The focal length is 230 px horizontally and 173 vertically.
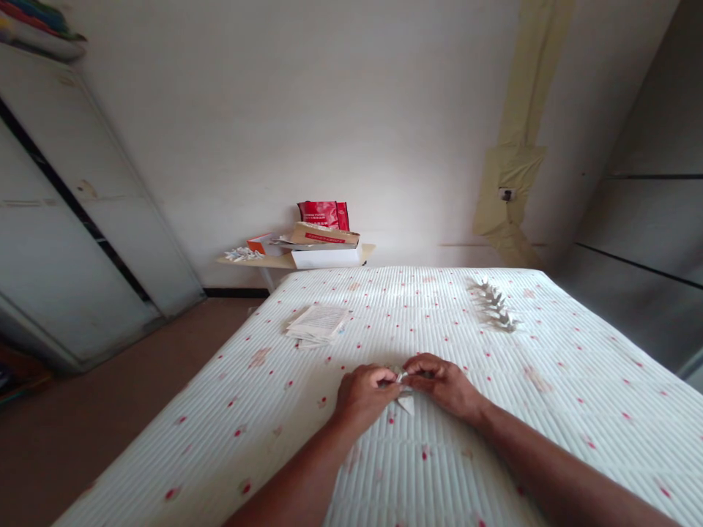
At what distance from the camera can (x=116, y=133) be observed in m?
1.355

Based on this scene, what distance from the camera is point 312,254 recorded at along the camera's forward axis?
3.356ft

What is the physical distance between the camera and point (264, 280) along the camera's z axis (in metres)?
1.573

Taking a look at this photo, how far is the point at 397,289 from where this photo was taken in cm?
66.7

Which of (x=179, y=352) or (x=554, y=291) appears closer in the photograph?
(x=554, y=291)

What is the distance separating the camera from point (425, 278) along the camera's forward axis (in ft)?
2.322

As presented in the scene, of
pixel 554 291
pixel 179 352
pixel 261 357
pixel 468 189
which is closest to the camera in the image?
pixel 261 357

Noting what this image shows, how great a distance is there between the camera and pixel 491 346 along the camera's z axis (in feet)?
1.380

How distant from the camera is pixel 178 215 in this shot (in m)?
1.654

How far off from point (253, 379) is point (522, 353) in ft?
1.597

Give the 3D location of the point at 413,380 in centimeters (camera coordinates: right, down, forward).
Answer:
(9.2, 22.6, 33.0)

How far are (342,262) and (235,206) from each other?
961 millimetres

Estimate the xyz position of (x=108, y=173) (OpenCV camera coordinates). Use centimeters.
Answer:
(-124.1, -62.5, 135.1)

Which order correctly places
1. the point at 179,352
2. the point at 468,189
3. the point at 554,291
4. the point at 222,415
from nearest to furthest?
the point at 222,415 → the point at 554,291 → the point at 468,189 → the point at 179,352

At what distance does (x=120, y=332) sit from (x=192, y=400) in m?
1.461

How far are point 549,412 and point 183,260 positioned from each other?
6.980 ft

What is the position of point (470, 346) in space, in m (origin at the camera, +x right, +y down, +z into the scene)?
(0.234, 0.215, 0.428)

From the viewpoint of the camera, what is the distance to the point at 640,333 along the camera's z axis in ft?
2.380

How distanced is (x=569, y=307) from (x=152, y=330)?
7.066 ft

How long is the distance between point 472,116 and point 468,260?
0.962 meters

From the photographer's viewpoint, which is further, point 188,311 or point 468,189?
point 188,311

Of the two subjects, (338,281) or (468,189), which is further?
(468,189)

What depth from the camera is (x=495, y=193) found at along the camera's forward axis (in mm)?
1131
